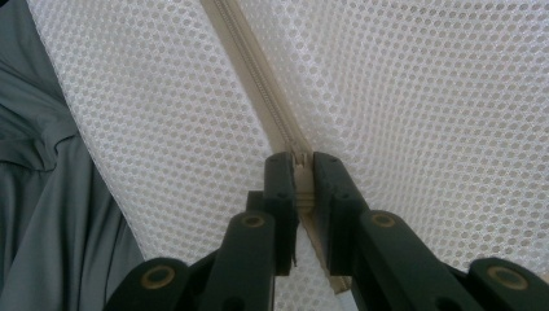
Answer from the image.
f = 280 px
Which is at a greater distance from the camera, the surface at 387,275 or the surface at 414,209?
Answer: The surface at 414,209.
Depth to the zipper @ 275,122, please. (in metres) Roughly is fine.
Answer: 0.10 metres.
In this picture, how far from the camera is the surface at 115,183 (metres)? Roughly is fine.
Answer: 0.10 metres.
